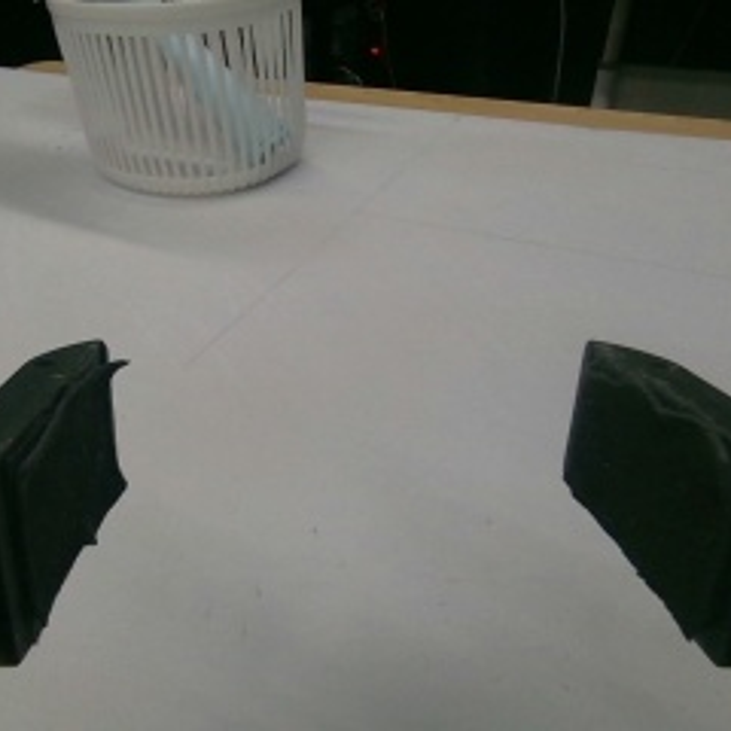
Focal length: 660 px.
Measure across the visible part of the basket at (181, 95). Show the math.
True size ≈ 11.6 cm
Edges: (77, 98), (303, 98)
Size in pixels = 303 − 77 = 226 px
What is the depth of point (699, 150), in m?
0.341
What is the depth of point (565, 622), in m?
0.149
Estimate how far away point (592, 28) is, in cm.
138.7
